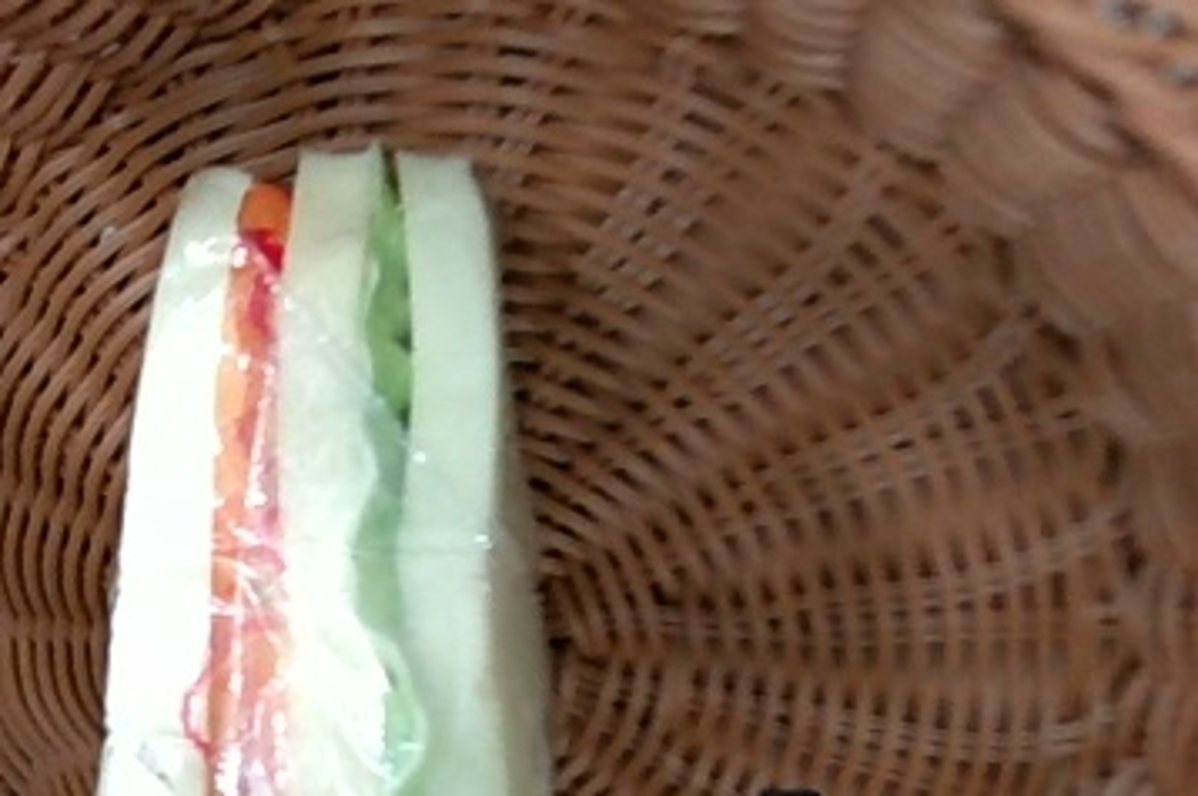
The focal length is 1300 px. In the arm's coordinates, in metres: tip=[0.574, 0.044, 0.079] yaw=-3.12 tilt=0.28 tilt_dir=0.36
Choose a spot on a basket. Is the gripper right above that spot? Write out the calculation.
Basket: at (1022, 463)
Spot straight below the gripper: (365, 755)
Offset right in the image ≈ 0.084 m
Offset up in the image ≈ 0.022 m
Image right, in the arm's axes = (cos(yaw), sin(yaw)) = (cos(-3.12), sin(-3.12)) = (-1.000, -0.022)
Image up, in the arm's axes = (-sin(yaw), cos(yaw)) = (0.022, -1.000)
Move = offset right * image right + offset up * image up = 0.084 * (-1.000, -0.022) + 0.022 * (0.022, -1.000) = (-0.084, -0.024) m
Target = tip + move = (0.574, 0.044) + (-0.084, -0.024) = (0.490, 0.020) m
Distance to move = sqrt((-0.084)^2 + (-0.024)^2) = 0.087 m
Lined up (within 0.02 m)? 0.087 >= 0.02, so no
